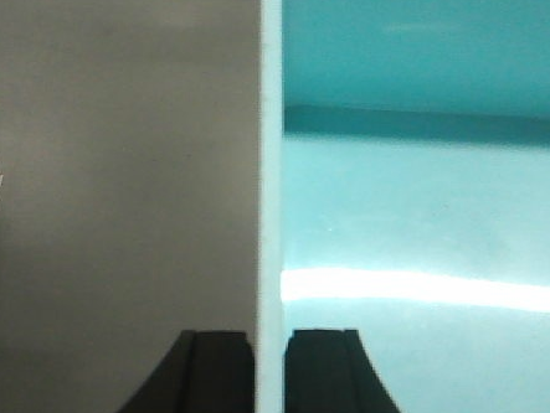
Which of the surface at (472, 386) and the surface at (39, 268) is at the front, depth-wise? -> surface at (472, 386)
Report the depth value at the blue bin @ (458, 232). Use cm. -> 22.7
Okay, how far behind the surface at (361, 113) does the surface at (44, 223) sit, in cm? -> 111.6
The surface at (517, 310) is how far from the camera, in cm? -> 22.0
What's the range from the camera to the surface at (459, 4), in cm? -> 25.3
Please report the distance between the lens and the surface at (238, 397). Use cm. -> 9.5
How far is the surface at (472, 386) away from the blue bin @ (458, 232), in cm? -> 5.4
